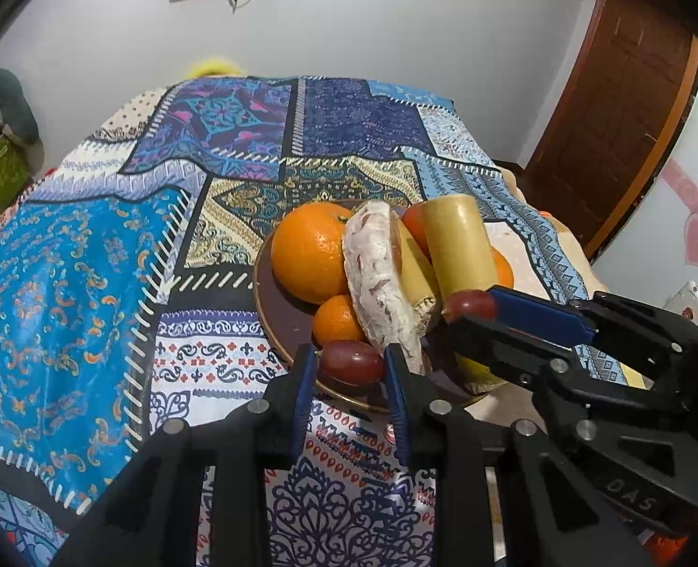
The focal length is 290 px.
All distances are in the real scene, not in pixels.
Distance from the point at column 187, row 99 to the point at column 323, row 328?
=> 38 cm
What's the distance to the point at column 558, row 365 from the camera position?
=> 7 cm
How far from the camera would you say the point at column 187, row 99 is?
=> 29 cm
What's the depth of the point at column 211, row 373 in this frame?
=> 14 cm
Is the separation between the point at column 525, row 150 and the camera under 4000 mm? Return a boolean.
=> True
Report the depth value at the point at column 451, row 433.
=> 7 cm
